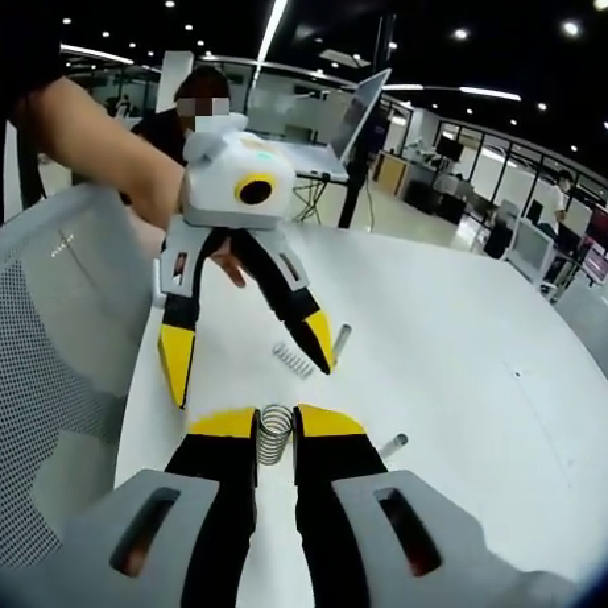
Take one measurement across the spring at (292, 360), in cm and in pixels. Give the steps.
Real span ≈ 5.2 cm
Edge pixels: (274, 345), (309, 373)
Span in the image = √((309 − 274)² + (373 − 345)²) = 45 px
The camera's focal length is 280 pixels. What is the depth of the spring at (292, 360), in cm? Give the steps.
Depth = focal length × real span / span in the image = 280 × 5.2 / 45 = 32.4 cm
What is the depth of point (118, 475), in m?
0.167
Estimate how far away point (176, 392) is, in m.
0.150
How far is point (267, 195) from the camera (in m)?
0.183
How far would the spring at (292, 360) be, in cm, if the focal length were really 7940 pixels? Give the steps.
Depth = focal length × real span / span in the image = 7940 × 5.2 / 45 = 917.5 cm
